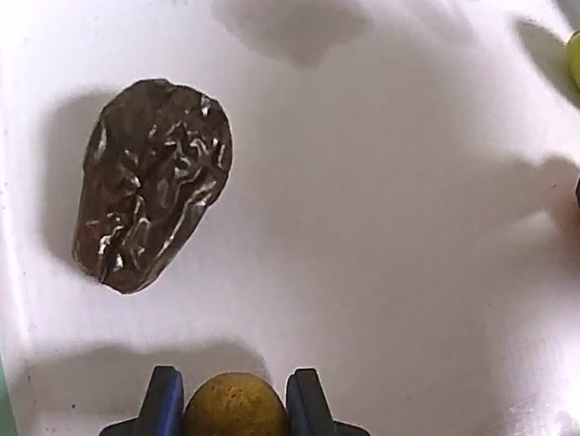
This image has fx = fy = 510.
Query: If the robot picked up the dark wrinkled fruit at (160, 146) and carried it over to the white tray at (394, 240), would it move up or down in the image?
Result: Down
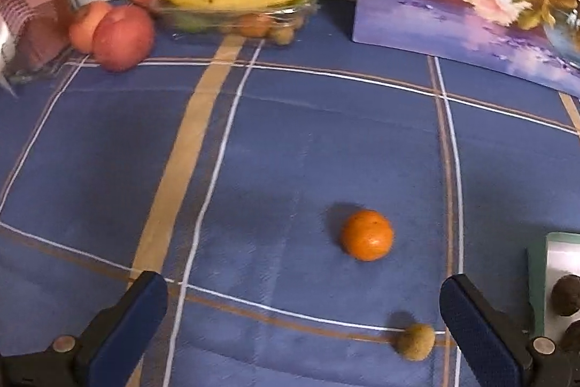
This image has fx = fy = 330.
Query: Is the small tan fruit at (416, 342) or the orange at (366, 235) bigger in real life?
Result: The orange
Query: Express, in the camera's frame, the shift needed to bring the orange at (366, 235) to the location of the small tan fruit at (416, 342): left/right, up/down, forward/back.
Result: 30 mm right, 66 mm down, 31 mm back
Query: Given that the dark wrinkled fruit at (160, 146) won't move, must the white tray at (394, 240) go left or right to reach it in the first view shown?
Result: Left
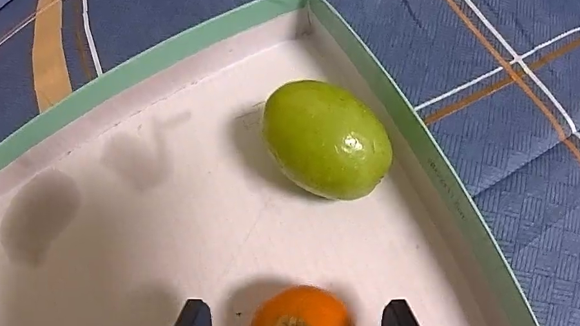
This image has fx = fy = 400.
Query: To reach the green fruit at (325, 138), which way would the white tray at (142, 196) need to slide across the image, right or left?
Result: Right
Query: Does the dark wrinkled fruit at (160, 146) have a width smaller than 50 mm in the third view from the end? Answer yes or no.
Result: Yes
